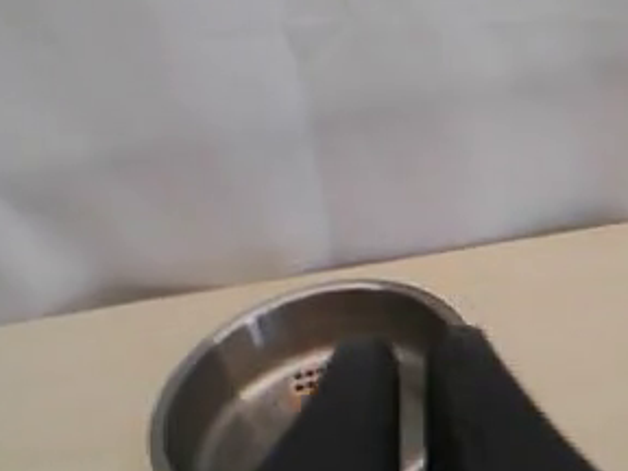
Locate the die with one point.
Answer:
[310,378]

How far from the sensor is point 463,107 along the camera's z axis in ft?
2.140

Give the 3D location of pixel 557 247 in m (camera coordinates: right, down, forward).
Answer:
(0.156, 0.008, 0.684)

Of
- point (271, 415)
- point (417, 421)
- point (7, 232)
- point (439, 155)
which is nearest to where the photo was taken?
point (417, 421)

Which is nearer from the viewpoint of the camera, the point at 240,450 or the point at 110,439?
the point at 240,450

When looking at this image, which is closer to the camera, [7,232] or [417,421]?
[417,421]

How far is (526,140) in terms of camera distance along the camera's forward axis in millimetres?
662

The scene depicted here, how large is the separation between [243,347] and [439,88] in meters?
0.195

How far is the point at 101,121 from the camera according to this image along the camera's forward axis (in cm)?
68.5

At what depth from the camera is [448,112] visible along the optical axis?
2.147 feet

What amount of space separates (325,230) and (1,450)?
24.2cm

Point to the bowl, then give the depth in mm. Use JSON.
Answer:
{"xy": [197, 413], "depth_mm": 612}

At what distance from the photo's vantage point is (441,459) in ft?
0.326

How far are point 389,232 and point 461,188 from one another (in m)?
0.060

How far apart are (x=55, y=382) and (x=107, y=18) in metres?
0.240

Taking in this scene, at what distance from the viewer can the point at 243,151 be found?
2.261 feet

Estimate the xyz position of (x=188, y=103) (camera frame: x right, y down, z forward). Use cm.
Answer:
(-7.8, -8.2, 67.0)

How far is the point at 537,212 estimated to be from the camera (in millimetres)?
697

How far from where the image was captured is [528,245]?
2.277 feet
